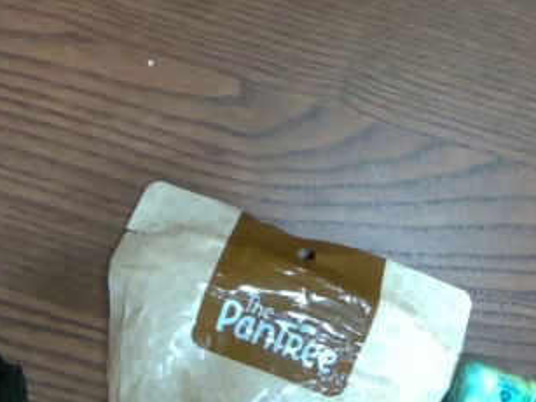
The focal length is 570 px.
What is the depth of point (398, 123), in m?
0.277
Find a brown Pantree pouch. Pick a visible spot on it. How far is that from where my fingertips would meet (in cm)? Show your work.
Where the fingertips would meet: pixel (284, 387), depth ≈ 9.5 cm
Brown Pantree pouch: pixel (285, 339), depth ≈ 22.9 cm
Forward = object depth − fingertip depth = 22.9 − 9.5 = 13.4 cm
Right of the fingertips ≈ -0.1 cm
Down from the fingertips ≈ 2.8 cm
Distance = √(forward² + right² + down²) = √(13.4² + (-0.1)² + 2.8²) = 13.7 cm
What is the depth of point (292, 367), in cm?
22.9
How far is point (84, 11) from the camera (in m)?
0.270
